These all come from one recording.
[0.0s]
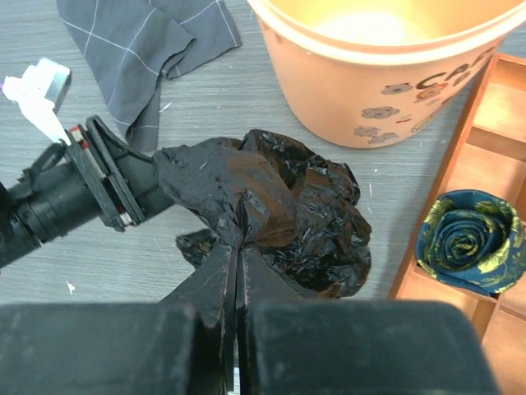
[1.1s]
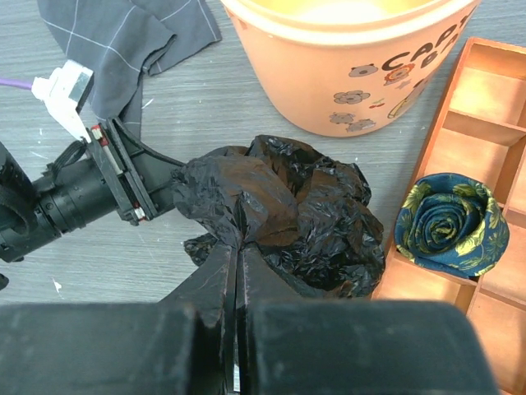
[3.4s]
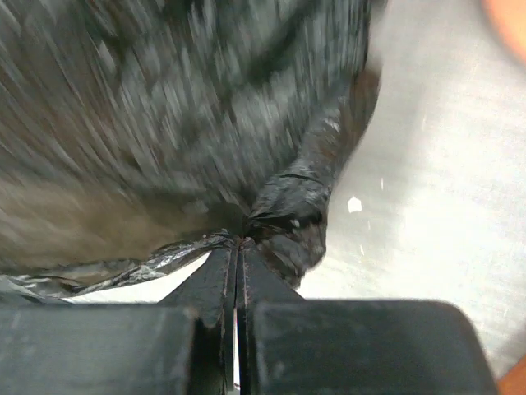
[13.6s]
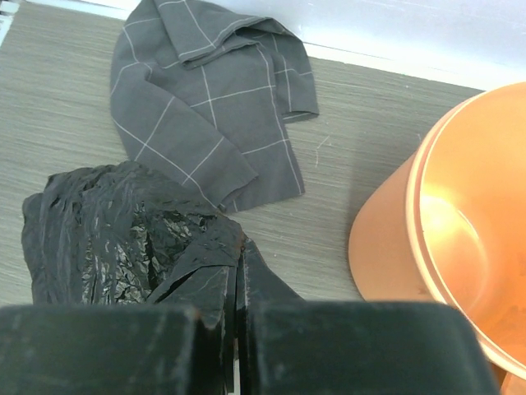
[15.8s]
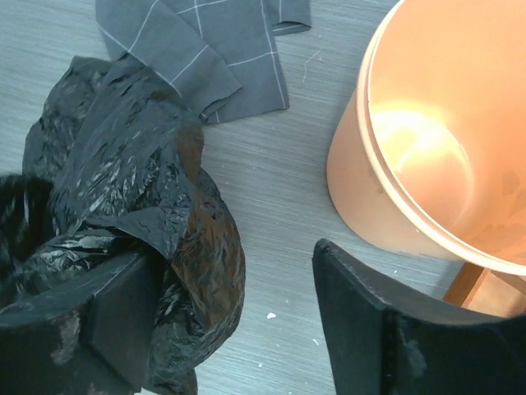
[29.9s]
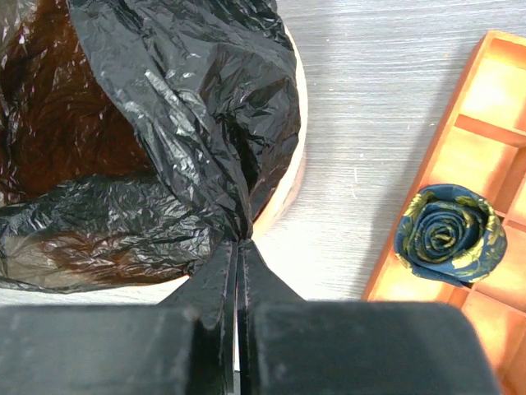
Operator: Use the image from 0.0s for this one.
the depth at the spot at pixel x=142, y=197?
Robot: Approximately 0.318 m.
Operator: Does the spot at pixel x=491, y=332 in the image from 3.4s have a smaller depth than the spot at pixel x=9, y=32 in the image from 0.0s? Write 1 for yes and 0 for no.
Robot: 1
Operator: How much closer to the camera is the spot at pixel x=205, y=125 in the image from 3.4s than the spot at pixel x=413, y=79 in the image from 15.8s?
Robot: 0.132 m.
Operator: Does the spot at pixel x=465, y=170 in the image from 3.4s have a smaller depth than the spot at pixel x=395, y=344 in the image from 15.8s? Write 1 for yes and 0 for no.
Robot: 0
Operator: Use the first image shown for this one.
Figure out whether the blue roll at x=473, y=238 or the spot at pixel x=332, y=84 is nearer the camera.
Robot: The spot at pixel x=332, y=84.
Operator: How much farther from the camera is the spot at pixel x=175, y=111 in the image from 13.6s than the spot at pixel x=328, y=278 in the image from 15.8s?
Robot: 0.365 m.
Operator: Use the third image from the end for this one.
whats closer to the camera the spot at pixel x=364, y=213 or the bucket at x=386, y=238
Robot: The bucket at x=386, y=238.
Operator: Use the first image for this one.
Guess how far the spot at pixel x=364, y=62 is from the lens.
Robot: Approximately 0.235 m.
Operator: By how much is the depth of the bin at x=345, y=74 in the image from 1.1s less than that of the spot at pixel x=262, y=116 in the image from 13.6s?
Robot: 0.253 m.
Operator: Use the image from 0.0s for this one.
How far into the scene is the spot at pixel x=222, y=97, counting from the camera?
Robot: Approximately 0.508 m.
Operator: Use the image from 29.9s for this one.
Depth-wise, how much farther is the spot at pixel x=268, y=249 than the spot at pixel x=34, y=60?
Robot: Approximately 0.190 m.
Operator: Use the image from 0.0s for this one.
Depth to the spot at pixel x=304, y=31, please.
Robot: Approximately 0.238 m.
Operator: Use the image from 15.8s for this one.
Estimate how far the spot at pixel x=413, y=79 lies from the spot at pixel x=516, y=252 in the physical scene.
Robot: Approximately 0.222 m.
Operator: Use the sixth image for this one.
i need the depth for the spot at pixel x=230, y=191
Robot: Approximately 0.118 m.
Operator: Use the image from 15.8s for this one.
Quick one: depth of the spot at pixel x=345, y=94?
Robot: Approximately 0.511 m.
